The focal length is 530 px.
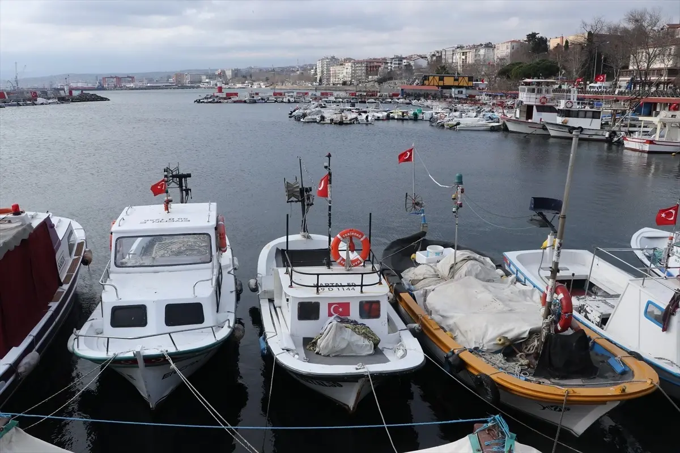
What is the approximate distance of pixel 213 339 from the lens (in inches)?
451

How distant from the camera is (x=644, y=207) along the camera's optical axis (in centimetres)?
3156

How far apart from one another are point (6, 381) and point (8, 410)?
1347 millimetres

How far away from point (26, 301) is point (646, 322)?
14.5 m

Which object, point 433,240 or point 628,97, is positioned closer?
point 433,240

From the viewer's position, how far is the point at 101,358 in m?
10.6

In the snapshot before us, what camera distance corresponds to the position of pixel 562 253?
17.2 meters

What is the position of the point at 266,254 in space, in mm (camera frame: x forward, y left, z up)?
(16562, 2309, -883)

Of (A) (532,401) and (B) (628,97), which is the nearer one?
(A) (532,401)

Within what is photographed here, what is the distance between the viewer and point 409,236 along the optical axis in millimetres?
19625

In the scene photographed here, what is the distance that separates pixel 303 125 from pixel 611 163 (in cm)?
4524

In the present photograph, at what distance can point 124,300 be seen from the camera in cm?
1152

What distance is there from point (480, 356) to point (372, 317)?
98.6 inches

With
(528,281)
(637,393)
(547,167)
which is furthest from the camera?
(547,167)

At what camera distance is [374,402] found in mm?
11930

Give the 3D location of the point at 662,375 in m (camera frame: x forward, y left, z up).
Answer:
(11.26, -6.90, -3.18)

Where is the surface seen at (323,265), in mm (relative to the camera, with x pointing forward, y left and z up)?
(14250, 437, -1051)

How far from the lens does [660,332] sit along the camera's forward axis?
457 inches

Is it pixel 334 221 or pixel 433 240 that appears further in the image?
pixel 334 221

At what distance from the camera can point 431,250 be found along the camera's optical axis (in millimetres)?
17359

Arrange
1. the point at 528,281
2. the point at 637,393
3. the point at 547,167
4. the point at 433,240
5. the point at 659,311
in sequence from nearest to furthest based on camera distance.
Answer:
the point at 637,393, the point at 659,311, the point at 528,281, the point at 433,240, the point at 547,167

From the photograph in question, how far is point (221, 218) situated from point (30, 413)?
247 inches

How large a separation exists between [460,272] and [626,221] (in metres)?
18.4
